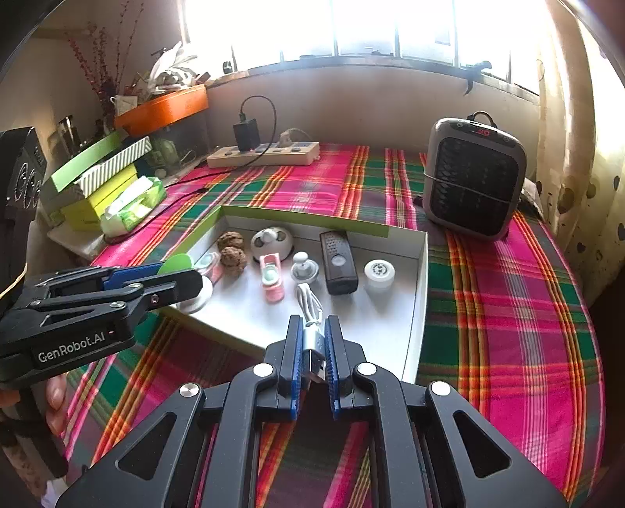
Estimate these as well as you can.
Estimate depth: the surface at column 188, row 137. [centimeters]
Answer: about 53.0 centimeters
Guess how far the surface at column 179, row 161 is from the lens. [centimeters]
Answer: about 53.0 centimeters
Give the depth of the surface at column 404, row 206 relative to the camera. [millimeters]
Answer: about 296 millimeters
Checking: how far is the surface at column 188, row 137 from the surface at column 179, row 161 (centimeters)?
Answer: about 7.5 centimeters
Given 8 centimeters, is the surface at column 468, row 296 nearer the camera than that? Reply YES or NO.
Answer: NO
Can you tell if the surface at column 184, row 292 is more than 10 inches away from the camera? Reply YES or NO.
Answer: NO
